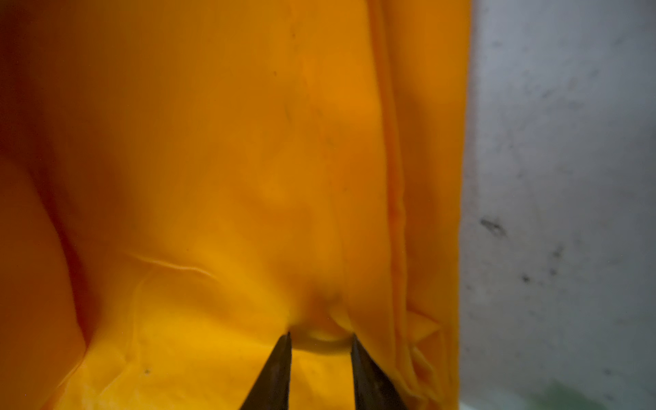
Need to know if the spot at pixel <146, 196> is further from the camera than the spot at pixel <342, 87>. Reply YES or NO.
YES.
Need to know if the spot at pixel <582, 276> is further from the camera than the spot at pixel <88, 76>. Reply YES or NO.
NO.
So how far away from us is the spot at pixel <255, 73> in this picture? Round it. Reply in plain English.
In this image, the depth of the spot at pixel <255, 73> is roughly 0.07 m.
